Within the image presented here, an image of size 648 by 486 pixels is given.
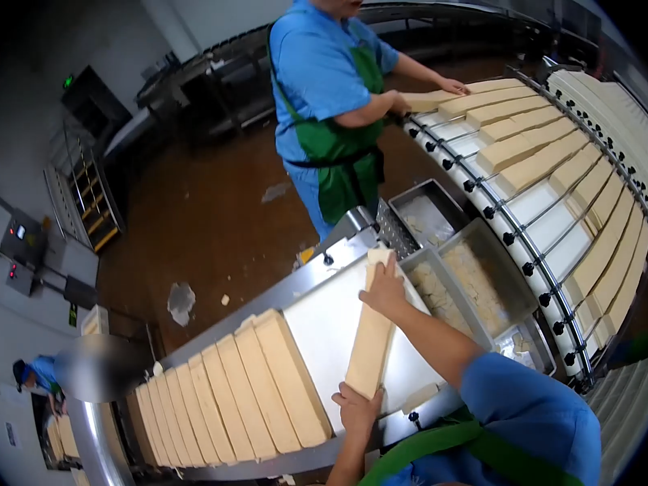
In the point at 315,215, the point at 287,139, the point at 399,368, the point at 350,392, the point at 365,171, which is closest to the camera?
the point at 350,392

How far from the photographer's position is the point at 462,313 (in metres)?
1.109

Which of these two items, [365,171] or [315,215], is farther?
[315,215]

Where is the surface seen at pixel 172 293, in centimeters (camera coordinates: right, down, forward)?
(-149.6, 49.5, 210.3)

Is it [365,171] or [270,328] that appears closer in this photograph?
[270,328]

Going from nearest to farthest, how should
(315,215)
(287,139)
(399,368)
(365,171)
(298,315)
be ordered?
(399,368), (298,315), (287,139), (365,171), (315,215)

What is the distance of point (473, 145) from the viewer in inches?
26.83

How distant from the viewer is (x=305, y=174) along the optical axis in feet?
2.713

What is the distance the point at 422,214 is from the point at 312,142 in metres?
1.250

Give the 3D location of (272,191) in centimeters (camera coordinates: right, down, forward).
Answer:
(-50.1, -51.3, 239.3)

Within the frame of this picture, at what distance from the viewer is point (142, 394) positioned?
0.715 meters

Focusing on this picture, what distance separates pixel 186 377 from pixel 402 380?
2.321 ft

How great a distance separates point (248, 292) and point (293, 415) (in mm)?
1499

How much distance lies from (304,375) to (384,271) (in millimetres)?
335

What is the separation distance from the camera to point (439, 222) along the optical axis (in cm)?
164.3

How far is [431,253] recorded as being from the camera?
1284mm

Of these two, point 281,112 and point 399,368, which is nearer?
point 399,368

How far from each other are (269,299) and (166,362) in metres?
0.585

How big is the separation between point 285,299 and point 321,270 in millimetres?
138

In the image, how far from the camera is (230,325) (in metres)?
0.751

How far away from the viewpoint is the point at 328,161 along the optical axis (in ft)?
2.479

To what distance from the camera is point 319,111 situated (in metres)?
0.540

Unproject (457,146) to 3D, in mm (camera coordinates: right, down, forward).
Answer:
(442, -318, 688)
